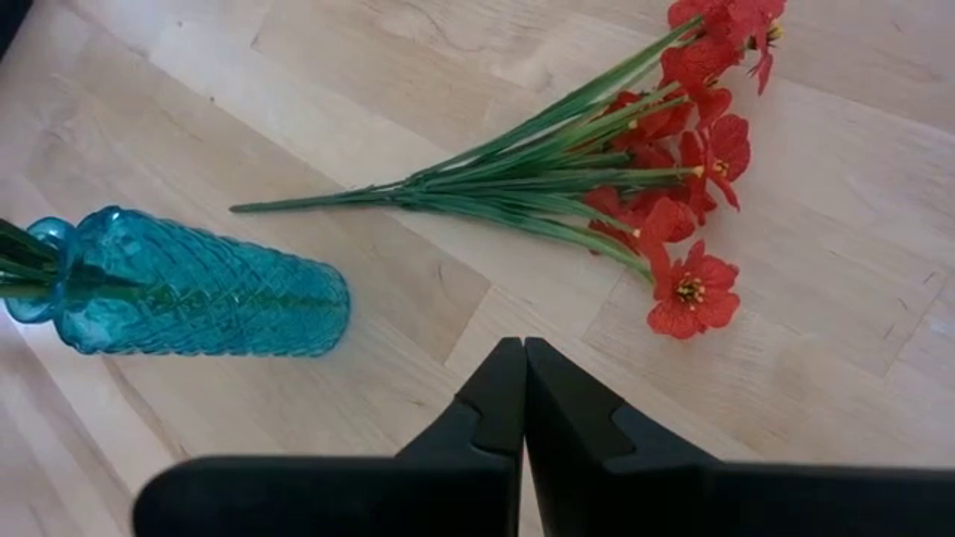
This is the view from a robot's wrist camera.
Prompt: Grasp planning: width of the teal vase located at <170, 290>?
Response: About 2.0 inches

